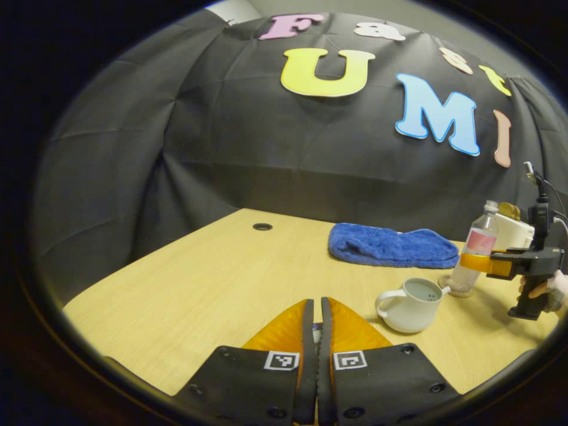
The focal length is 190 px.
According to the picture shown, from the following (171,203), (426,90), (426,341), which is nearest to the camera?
(426,341)

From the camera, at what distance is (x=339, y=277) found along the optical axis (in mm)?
325

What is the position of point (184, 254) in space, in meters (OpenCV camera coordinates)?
(-0.216, 0.095, 0.356)

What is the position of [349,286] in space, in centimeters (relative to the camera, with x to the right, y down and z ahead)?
(11.1, 14.7, 29.2)

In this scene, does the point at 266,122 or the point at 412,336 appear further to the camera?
the point at 266,122

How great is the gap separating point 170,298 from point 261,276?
16.6 cm

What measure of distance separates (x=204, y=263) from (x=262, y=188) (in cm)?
40.1

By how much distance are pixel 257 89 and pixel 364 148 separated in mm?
457

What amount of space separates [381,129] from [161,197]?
91.8 cm

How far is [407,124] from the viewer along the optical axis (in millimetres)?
483

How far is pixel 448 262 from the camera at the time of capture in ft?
1.071

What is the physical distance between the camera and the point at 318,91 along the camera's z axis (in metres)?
0.514

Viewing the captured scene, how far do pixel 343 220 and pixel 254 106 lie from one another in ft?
1.844

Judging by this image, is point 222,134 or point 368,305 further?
point 222,134

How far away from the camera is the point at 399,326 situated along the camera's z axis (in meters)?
0.161

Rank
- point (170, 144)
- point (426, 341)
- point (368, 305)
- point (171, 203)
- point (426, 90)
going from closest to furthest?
point (426, 341), point (368, 305), point (426, 90), point (170, 144), point (171, 203)

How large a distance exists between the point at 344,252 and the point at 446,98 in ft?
2.574

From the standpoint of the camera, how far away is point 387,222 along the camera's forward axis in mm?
596

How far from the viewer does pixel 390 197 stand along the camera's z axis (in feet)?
1.864

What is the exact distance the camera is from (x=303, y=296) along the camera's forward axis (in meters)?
0.265

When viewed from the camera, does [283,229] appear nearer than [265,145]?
Yes

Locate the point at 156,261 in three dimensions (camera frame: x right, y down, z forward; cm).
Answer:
(-26.1, 10.5, 30.5)

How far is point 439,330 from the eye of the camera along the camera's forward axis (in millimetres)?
150
